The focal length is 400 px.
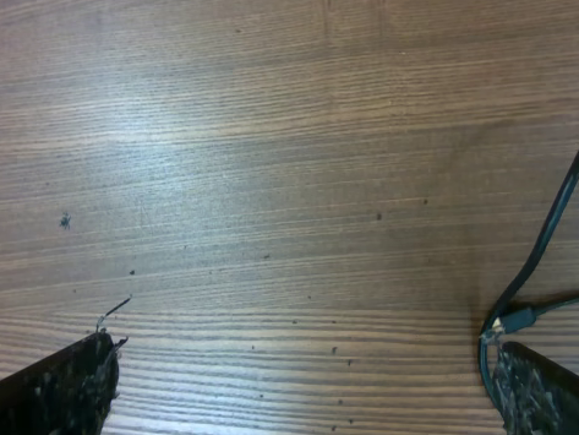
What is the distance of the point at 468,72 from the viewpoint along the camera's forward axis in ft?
0.823

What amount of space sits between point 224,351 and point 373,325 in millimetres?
110

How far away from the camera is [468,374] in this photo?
10.33 inches

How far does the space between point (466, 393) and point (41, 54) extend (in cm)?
39.3

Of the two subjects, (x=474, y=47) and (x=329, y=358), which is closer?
(x=474, y=47)

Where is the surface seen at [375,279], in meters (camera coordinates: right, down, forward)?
(0.059, 0.043, 0.270)

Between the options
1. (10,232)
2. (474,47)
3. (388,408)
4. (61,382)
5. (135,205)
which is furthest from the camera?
(10,232)

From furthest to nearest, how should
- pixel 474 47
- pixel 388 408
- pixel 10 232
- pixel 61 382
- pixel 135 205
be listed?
pixel 10 232 > pixel 135 205 > pixel 388 408 > pixel 474 47 > pixel 61 382

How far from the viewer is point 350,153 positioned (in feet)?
0.878

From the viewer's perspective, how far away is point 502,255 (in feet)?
0.832

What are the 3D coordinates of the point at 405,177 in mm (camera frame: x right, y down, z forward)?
(78, -27, 262)

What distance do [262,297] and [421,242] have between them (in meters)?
0.117

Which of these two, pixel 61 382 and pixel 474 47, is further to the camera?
pixel 474 47

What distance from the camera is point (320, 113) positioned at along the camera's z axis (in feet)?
0.886

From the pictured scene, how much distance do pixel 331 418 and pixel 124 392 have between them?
0.160 m

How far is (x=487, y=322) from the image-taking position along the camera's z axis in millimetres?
258

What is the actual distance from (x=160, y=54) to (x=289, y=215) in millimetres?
147

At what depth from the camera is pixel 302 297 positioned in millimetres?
280

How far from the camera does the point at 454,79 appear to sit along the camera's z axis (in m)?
0.252

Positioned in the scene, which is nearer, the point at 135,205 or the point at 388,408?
the point at 388,408

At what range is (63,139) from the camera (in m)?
0.306

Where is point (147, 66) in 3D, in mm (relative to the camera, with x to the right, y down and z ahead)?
(-102, -108, 291)

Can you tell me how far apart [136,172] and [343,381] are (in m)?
0.212
